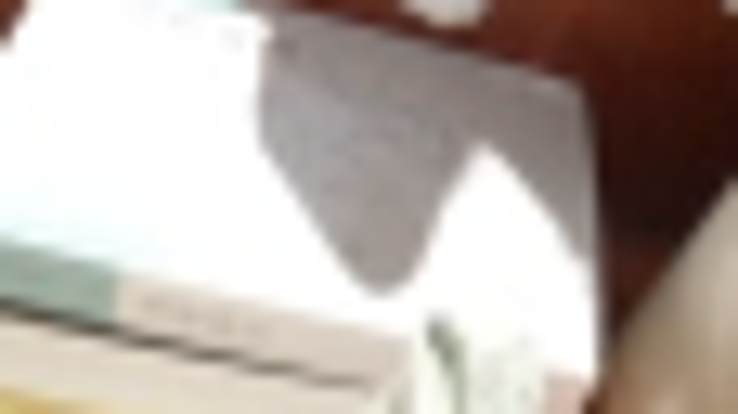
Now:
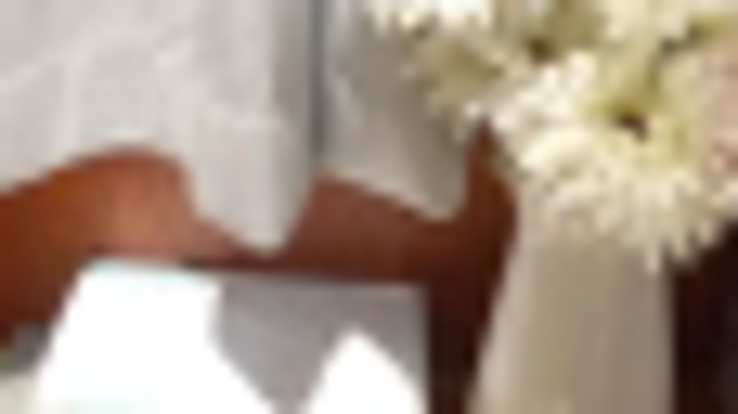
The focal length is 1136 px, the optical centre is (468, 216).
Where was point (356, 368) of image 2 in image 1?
[489, 222]
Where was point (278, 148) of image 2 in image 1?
out of view
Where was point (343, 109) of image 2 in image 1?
out of view
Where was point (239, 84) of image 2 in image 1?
out of view
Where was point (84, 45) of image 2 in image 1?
out of view
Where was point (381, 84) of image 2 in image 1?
out of view
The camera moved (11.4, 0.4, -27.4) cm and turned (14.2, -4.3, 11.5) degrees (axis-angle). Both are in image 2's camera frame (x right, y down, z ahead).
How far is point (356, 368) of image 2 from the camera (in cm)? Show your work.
Match in image 1: (489, 222)
Lens distortion: small
Corrected for the turn = (489, 222) rotated by (-14.2, 4.3, -11.5) degrees = (606, 495)
Shift in x = 606 − 356 = 250 px
Pixels from centre = 606 − 468 = 138 px
Depth = (focal length × move right − pixels from centre × move ahead) ÷ shift = (1136 × 11.4 − 138 × (-27.4)) ÷ 250 = (12950.4 − (-3781.2)) ÷ 250 = 16731.6 ÷ 250 = 66.9 cm
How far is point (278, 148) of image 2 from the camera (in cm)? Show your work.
Match in image 1: out of view, so can't triangulate
Depth ≈ 54.0 cm
